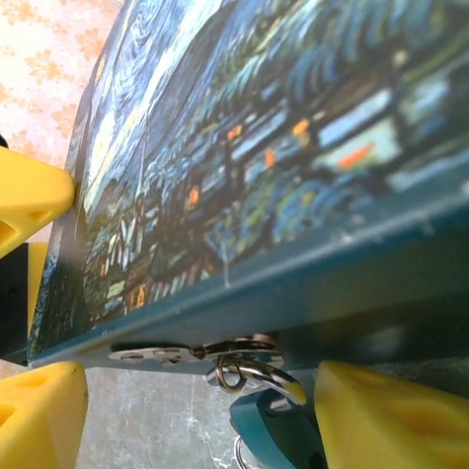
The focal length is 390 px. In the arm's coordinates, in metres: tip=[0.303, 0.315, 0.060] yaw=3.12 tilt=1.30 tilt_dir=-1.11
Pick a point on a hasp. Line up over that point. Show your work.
Hasp: at (177, 351)
Spot straight below the gripper: (201, 378)
Gap right in the picture ≈ 0.006 m (measured in the arm's xy plane; from this camera angle, the point appears left of the landing spot)
Gap up in the picture ≈ 0.004 m
Picture right, in the arm's axes = (cos(yaw), sin(yaw)) = (cos(3.12), sin(3.12)) = (-1.000, 0.022)
Picture up, in the arm's axes = (-sin(yaw), cos(yaw)) = (-0.022, -1.000)
Move = gap right × picture right + gap up × picture up = 0.006 × (-1.000, 0.022) + 0.004 × (-0.022, -1.000) = (-0.006, -0.004) m
New position = tip + move = (0.303, 0.315) + (-0.006, -0.004) = (0.297, 0.311) m
Distance to move = √((-0.006)² + (-0.004)²) = 0.007 m
Already lined up (within 0.02 m)? 0.007 < 0.02, so yes
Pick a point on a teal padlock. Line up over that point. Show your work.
Teal padlock: at (274, 436)
Spot straight below the gripper: (201, 378)
Gap right in the picture ≈ -0.004 m
Gap up in the picture ≈ -0.011 m
Picture right, in the arm's axes = (cos(yaw), sin(yaw)) = (cos(3.12), sin(3.12)) = (-1.000, 0.022)
Picture up, in the arm's axes = (-sin(yaw), cos(yaw)) = (-0.022, -1.000)
Move = gap right × picture right + gap up × picture up = -0.004 × (-1.000, 0.022) + (-0.011) × (-0.022, -1.000) = (0.004, 0.011) m
New position = tip + move = (0.303, 0.315) + (0.004, 0.011) = (0.307, 0.326) m
Distance to move = √(0.004² + 0.011²) = 0.012 m
Already lined up (within 0.02 m)? 0.012 < 0.02, so yes
